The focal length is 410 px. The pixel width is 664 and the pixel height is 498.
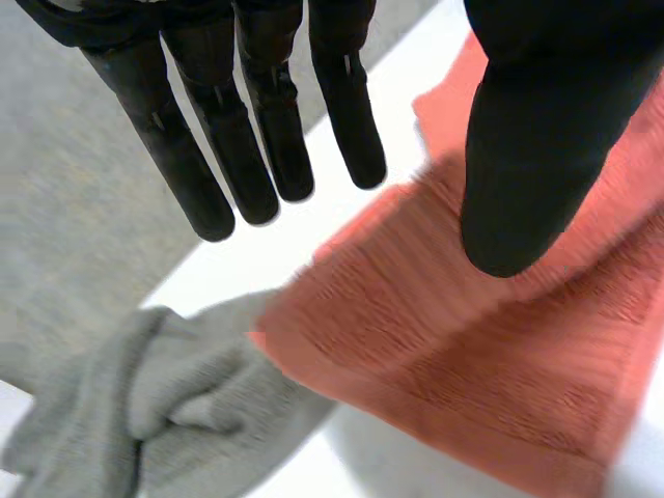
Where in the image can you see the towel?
[499, 352]

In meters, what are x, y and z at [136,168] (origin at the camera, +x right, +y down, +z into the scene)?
(-0.304, -0.130, 0.626)

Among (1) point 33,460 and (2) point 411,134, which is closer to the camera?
(1) point 33,460

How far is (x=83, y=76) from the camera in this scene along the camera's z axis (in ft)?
1.879

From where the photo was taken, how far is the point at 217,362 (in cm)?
25.7

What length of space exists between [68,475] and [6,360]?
424 millimetres

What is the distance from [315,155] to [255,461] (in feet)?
1.489

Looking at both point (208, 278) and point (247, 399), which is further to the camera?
point (208, 278)

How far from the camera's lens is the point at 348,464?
0.194 metres

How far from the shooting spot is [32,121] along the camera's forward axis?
55.6 cm

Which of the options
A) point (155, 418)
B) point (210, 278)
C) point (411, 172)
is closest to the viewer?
point (155, 418)

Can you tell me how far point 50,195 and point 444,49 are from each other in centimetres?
58.8

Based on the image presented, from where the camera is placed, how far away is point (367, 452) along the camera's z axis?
192 millimetres

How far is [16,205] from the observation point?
56.5 centimetres

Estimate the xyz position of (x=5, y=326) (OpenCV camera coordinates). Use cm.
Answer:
(-47.5, 10.7, 58.6)

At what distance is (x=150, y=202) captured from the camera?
64.3 centimetres

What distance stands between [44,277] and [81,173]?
16.3 cm

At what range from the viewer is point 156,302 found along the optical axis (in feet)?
2.013
